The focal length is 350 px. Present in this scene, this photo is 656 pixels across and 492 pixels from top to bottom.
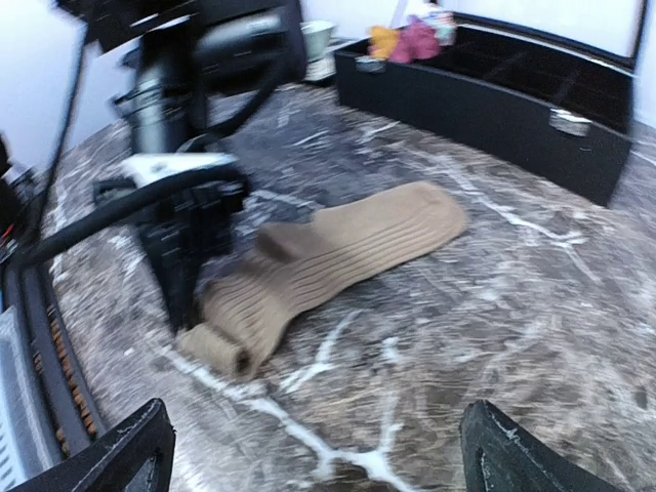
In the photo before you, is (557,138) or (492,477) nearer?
(492,477)

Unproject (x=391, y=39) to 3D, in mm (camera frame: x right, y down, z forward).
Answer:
(91, -261, 383)

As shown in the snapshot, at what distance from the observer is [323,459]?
0.540ft

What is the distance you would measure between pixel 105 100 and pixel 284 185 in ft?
1.720

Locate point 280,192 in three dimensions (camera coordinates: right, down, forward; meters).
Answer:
(-0.036, -0.051, 0.326)

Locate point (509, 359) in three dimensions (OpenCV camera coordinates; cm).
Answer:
(11.7, 6.9, 18.6)

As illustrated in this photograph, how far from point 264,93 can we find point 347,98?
258mm

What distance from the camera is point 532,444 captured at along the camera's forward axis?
0.064 metres

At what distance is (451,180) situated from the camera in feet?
1.003

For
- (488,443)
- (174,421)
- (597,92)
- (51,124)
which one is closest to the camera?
(488,443)

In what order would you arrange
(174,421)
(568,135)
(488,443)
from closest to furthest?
(488,443)
(174,421)
(568,135)

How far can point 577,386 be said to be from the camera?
0.534 ft

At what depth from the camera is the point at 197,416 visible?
0.617 feet

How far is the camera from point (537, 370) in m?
0.177

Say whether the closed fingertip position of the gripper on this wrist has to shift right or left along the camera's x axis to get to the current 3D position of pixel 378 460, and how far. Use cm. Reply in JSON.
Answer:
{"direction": "right", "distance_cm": 3.1}

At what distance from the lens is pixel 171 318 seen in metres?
0.206

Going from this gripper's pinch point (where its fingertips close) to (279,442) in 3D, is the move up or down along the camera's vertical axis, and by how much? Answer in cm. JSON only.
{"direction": "down", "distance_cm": 5.7}

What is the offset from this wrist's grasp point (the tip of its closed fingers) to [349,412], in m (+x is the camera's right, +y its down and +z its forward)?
(0.017, 0.041, 0.088)

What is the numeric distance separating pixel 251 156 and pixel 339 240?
17.1 centimetres

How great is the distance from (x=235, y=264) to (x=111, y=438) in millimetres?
202

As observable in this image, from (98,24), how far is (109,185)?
3.76 inches

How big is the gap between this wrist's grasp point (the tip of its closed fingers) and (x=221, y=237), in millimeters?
76

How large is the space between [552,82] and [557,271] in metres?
0.284

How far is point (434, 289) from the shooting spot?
0.230 metres

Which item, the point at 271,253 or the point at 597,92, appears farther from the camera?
the point at 597,92

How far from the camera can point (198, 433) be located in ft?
0.593
